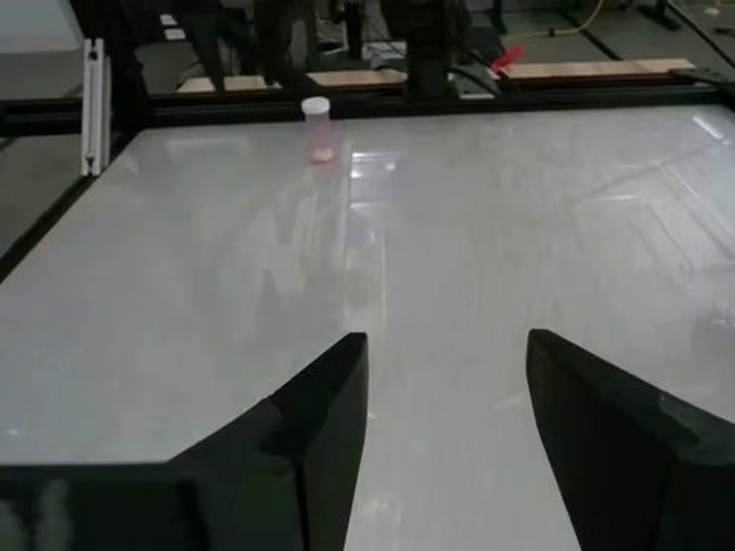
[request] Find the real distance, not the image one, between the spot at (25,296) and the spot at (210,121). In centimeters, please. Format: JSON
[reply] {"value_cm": 31}
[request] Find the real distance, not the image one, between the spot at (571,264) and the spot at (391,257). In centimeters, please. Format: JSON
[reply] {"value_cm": 14}
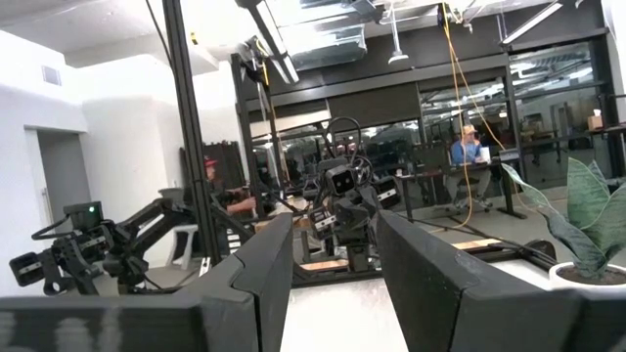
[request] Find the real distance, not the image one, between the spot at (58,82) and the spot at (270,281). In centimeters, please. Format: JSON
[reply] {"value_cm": 481}
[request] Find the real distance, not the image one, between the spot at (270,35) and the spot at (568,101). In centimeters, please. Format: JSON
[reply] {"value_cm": 391}
